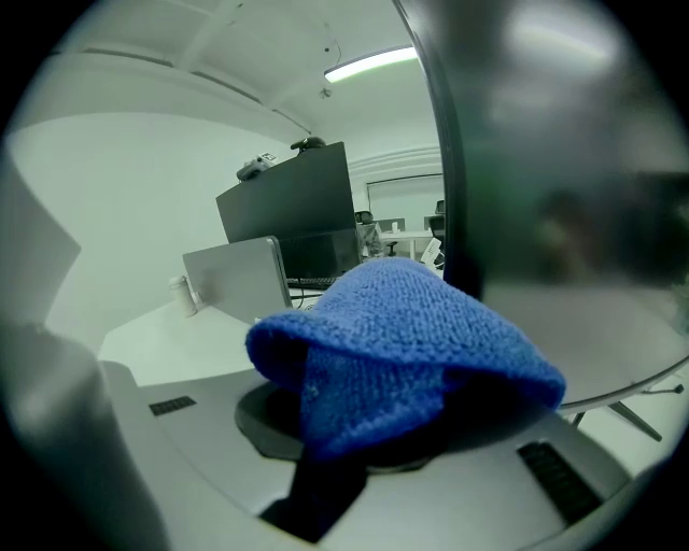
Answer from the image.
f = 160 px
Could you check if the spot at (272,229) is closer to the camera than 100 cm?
Yes
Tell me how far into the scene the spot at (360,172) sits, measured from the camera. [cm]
The camera is 279.6 cm from the spot at (360,172).
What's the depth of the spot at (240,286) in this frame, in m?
The camera is 0.379 m from the spot at (240,286).
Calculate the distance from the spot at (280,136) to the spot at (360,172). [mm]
Just about 1589 mm.
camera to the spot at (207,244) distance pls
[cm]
Depth: 126.5 cm.
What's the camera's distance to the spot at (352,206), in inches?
It's 15.2 in away.
